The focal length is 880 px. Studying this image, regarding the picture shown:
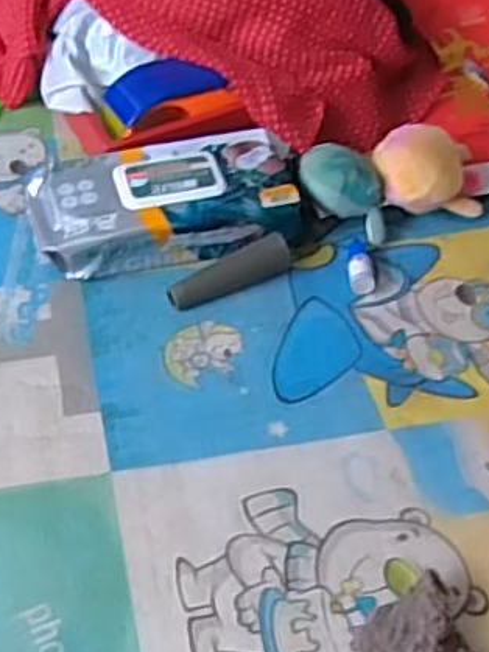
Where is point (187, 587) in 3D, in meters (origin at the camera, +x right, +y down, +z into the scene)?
(-0.039, 0.175, 0.592)

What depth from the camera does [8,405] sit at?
27.06 inches

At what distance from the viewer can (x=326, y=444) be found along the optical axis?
0.681m

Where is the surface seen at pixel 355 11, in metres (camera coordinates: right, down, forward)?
(0.108, -0.309, 0.871)

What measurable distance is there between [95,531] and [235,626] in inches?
4.61

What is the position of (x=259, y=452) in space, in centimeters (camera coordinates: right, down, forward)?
(1.1, 9.6, 67.5)

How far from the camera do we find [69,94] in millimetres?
860

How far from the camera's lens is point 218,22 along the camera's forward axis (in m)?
0.864

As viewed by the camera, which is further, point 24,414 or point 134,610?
point 24,414

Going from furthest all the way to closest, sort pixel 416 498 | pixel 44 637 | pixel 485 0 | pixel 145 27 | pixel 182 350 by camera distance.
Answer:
pixel 485 0
pixel 145 27
pixel 182 350
pixel 416 498
pixel 44 637

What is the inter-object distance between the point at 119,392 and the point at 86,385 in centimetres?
2.8

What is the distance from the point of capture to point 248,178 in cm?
78.5

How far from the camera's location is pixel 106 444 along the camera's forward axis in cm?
67.1

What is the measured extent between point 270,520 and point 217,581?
0.061m

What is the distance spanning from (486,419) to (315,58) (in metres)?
0.394

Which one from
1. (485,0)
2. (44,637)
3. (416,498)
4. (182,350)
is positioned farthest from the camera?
(485,0)

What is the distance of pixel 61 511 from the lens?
2.059 feet

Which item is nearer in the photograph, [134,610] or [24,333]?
[134,610]

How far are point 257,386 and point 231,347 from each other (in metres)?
0.046

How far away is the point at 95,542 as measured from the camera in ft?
2.002

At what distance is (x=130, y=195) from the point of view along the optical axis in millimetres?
766

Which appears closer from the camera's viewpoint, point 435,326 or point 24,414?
point 24,414

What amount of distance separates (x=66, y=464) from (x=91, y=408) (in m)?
0.053
